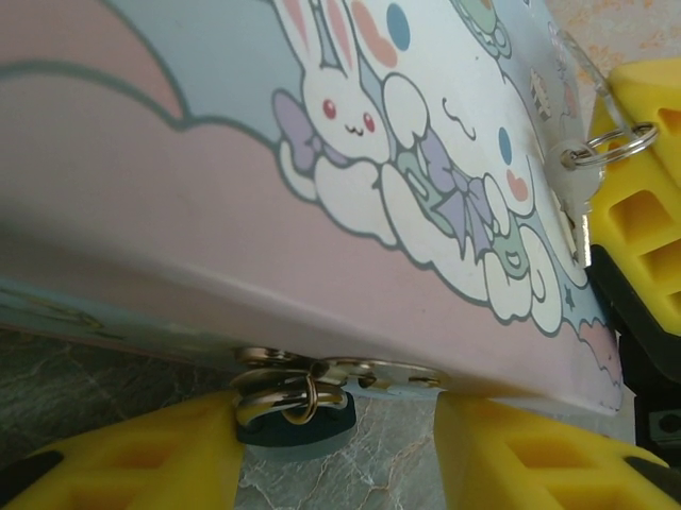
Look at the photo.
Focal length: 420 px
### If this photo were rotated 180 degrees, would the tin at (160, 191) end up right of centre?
Yes.

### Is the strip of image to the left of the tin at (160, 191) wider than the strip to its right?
No.

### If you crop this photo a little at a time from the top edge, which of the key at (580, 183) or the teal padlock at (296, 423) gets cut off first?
The key.

